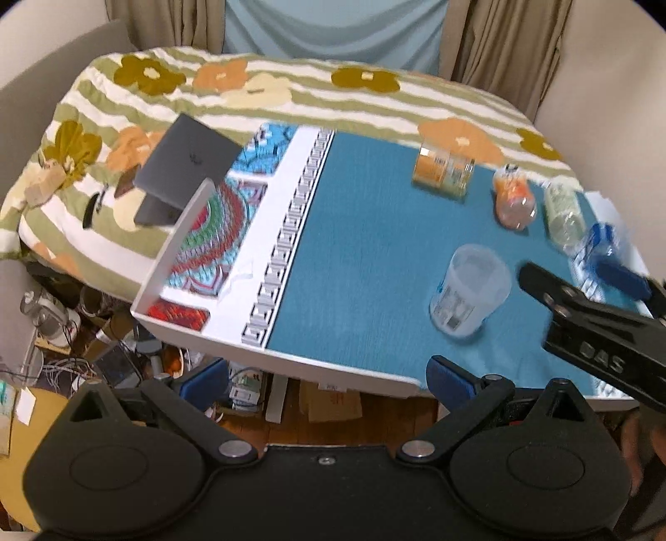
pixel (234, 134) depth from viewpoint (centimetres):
79.5
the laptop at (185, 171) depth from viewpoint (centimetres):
61.1
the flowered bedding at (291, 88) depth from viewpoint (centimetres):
92.8
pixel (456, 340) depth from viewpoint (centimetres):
30.0
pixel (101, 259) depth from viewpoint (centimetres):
61.5
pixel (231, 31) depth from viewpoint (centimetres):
116.8
